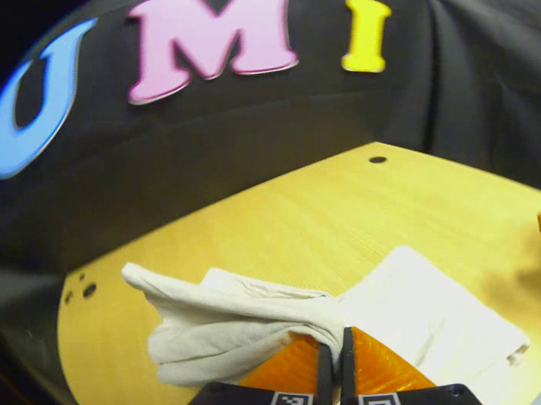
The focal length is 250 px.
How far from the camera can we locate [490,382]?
7.1cm

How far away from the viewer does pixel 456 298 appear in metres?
0.155

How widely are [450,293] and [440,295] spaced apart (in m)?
0.010

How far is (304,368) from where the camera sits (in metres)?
0.079

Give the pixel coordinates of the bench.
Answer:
(277, 221)

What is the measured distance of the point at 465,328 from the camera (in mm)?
126

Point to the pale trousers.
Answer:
[339, 314]

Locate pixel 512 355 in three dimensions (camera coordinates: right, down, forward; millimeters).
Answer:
(163, 128, 76)

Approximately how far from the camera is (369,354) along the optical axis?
0.088 m

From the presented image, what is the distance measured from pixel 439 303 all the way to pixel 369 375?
0.142m

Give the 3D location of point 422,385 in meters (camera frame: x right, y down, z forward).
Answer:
(0.049, 0.077, 0.053)

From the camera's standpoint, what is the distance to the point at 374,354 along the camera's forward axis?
0.286ft

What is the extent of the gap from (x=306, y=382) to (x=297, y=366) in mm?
14

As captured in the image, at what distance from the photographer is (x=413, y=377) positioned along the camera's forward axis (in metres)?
0.060

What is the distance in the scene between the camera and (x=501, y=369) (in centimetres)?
7.3
